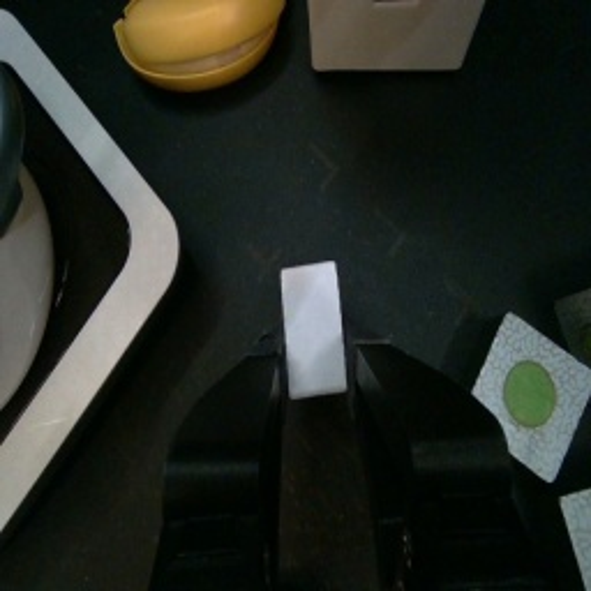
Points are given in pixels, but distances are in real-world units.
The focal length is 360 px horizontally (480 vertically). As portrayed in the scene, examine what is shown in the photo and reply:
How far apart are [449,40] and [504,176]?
56 mm

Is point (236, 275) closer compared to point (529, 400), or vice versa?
point (529, 400)

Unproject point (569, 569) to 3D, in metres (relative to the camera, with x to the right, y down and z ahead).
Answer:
(0.110, 0.082, 0.144)

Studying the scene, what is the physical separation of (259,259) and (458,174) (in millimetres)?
105

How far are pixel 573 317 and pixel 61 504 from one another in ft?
0.82

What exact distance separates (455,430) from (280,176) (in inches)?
5.77

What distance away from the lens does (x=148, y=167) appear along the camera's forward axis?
0.21 m

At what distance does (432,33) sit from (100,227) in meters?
0.17

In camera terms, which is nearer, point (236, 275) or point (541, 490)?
point (541, 490)

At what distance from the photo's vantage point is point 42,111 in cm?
17.9

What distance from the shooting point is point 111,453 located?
0.607 ft

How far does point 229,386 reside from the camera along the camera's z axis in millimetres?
94

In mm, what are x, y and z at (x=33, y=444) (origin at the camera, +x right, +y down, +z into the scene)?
(-113, 48, 155)

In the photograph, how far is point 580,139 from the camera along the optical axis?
173 mm

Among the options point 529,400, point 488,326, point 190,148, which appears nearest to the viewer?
point 529,400

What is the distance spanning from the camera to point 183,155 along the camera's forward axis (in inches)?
8.14

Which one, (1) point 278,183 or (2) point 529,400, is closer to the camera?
(2) point 529,400

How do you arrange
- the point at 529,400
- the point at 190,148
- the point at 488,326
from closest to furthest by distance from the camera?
1. the point at 529,400
2. the point at 488,326
3. the point at 190,148

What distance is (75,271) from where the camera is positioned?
178mm

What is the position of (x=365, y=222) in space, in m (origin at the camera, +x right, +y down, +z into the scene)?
(0.036, -0.028, 0.184)

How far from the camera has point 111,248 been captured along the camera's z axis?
0.17 meters

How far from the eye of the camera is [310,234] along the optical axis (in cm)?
18.8

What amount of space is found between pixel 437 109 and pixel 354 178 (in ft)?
0.17
